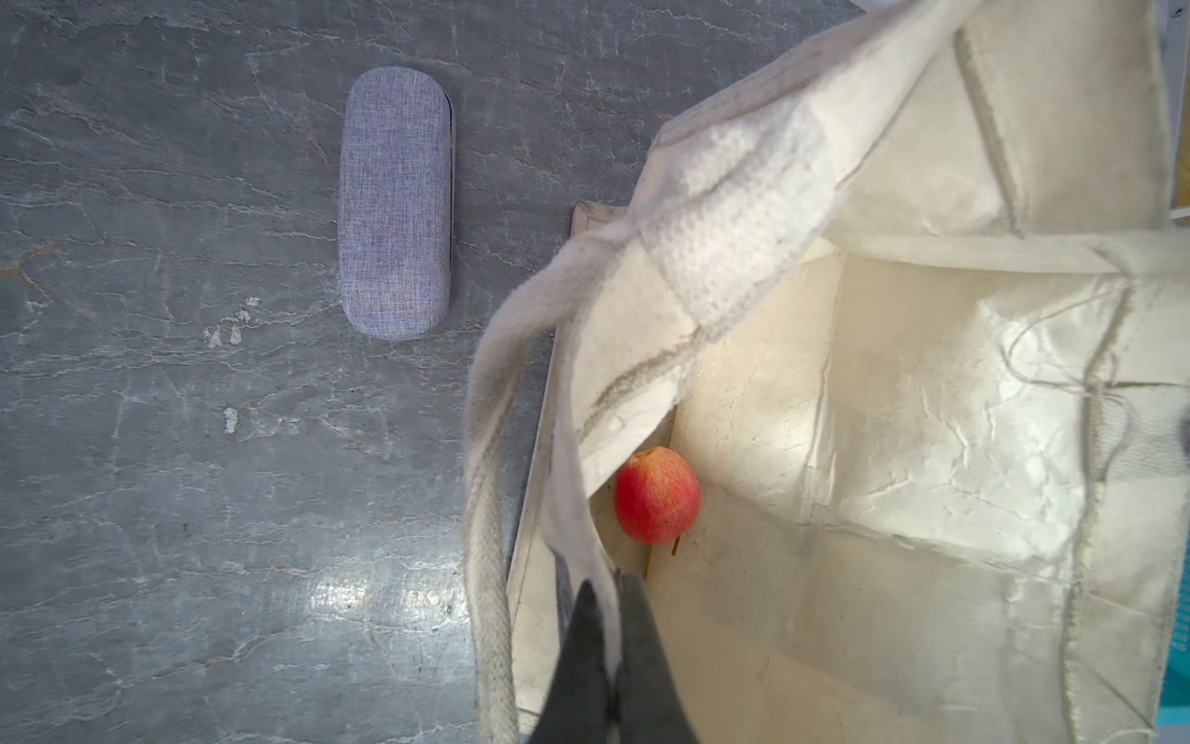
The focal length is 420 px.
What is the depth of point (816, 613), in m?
0.27
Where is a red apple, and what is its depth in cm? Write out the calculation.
Pixel: (659, 500)
Edge pixels: (615, 510), (697, 482)
Span in pixels = √((697 - 615)² + (510 - 482)²) = 87 px
Real span ≈ 5.9 cm
Distance from the camera = focal length · real span / span in pixels = 420 · 5.9 / 87 = 28.5 cm
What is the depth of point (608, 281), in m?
0.08
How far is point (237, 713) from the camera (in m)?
0.25
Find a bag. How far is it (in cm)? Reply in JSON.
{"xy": [861, 615], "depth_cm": 24.8}
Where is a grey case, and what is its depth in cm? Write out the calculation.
Pixel: (398, 122)
Edge pixels: (391, 339), (399, 67)
Span in pixels = √((399 - 391)² + (339 - 67)²) = 272 px
Real span ≈ 15.8 cm
Distance from the camera = focal length · real span / span in pixels = 420 · 15.8 / 272 = 24.4 cm
